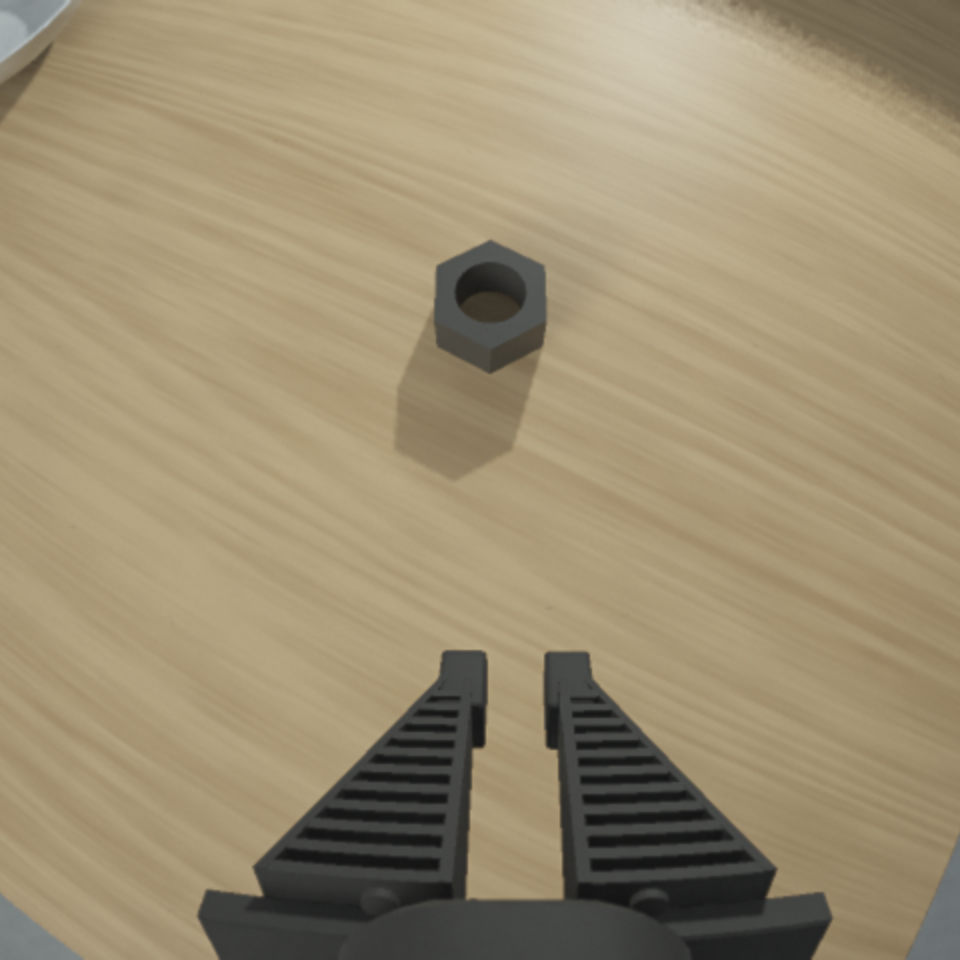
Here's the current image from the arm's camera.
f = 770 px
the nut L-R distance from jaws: 0.6 cm to the left
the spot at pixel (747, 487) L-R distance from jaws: 8.1 cm to the right
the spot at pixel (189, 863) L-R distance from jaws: 11.0 cm to the left
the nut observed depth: 27.1 cm
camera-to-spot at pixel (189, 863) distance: 21.6 cm
